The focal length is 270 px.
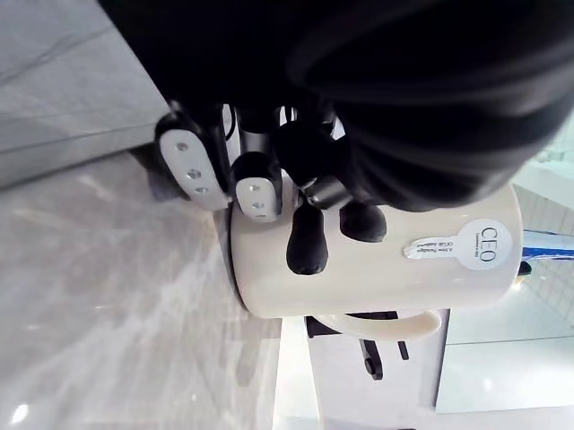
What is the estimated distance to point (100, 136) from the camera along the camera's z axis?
70 mm

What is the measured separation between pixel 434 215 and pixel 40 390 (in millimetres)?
145

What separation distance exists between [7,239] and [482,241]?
167 millimetres

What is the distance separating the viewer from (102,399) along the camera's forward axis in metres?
0.061

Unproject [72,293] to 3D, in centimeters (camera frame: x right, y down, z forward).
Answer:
(-4.5, 1.4, 5.5)

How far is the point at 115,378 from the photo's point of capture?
0.065m

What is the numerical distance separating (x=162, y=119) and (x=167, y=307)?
5.8cm

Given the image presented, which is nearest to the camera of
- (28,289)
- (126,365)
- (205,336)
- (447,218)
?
(28,289)

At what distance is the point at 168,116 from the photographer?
80 millimetres

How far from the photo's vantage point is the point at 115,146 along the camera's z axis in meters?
0.075

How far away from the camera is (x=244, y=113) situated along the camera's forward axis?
86 mm

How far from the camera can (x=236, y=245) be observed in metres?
0.144

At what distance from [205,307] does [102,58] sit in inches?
3.41

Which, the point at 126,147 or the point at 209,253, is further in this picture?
the point at 209,253

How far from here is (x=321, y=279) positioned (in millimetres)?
144

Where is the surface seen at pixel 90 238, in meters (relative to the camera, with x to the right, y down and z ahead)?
(-0.046, 0.003, 0.061)

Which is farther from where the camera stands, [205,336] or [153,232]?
[205,336]

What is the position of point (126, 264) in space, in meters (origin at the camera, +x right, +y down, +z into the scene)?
(-0.044, 0.010, 0.070)

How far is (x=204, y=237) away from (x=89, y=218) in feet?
0.160

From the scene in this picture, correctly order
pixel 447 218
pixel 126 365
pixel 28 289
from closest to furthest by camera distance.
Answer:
pixel 28 289 < pixel 126 365 < pixel 447 218

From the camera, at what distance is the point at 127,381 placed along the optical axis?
0.224 feet

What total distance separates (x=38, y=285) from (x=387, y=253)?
129 millimetres
